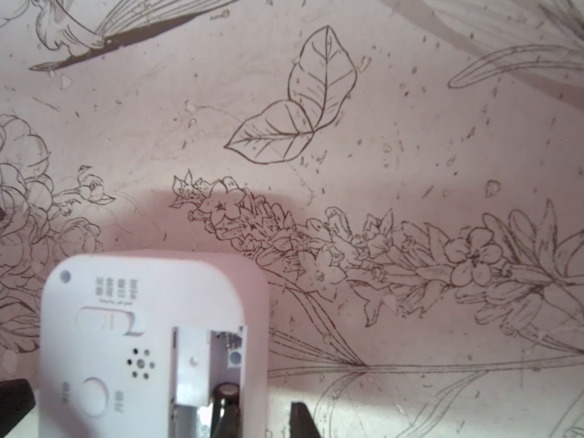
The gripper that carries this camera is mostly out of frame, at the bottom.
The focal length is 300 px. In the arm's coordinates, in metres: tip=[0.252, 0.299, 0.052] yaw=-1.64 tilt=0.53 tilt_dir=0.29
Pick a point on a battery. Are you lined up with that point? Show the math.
Battery: pixel (228, 389)
Where the gripper would land: (286, 373)
Error right in the image ≈ -0.014 m
Error up in the image ≈ 0.008 m (measured in the arm's xy plane; from this camera angle, the point appears below the landing spot)
Image right, in the arm's axes = (cos(yaw), sin(yaw)) = (cos(-1.64), sin(-1.64)) = (-0.069, -0.998)
Image up, in the arm's axes = (-sin(yaw), cos(yaw)) = (0.998, -0.069)
Move = error right × image right + error up × image up = -0.014 × (-0.069, -0.998) + 0.008 × (0.998, -0.069) = (0.009, 0.013) m
Target = tip + move = (0.252, 0.299) + (0.009, 0.013) = (0.261, 0.312) m
Distance to move = √(0.009² + 0.013²) = 0.016 m
Lined up (within 0.02 m)? 0.016 < 0.02, so yes
